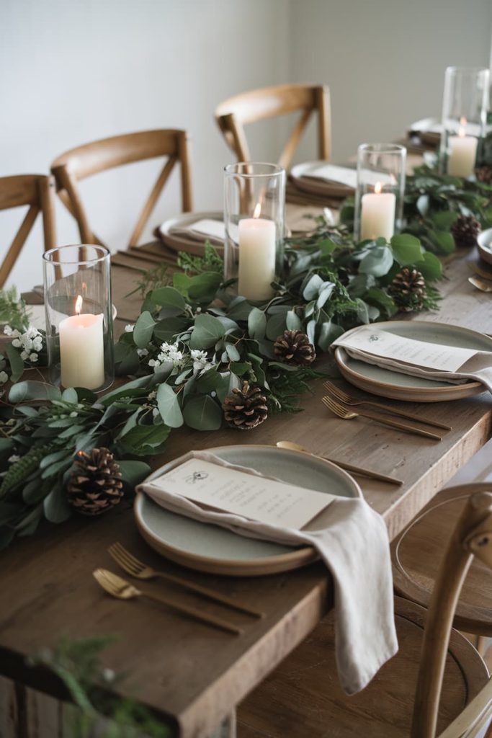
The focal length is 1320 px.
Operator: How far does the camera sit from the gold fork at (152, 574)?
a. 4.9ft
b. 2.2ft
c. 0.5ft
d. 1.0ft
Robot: a.
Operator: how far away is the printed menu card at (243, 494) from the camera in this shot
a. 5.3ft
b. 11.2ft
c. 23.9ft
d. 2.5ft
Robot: a.
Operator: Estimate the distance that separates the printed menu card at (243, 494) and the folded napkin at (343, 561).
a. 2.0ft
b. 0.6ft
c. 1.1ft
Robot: b.
